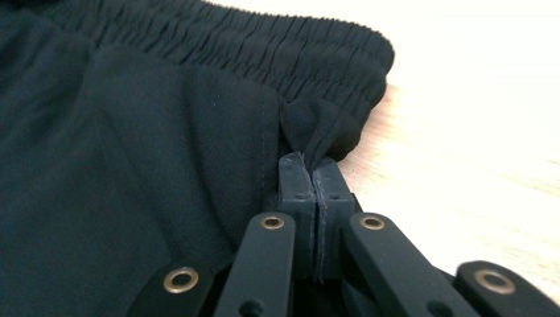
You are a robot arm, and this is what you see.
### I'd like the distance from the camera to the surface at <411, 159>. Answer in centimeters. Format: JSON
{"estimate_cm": 13}

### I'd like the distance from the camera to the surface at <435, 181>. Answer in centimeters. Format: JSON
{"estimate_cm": 12}

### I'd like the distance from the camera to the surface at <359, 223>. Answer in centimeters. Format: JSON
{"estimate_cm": 7}

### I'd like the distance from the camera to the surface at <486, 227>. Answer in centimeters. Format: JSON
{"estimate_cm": 11}

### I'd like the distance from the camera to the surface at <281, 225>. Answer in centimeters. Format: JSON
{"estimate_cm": 7}

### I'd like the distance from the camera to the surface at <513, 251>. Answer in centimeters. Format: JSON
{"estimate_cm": 11}

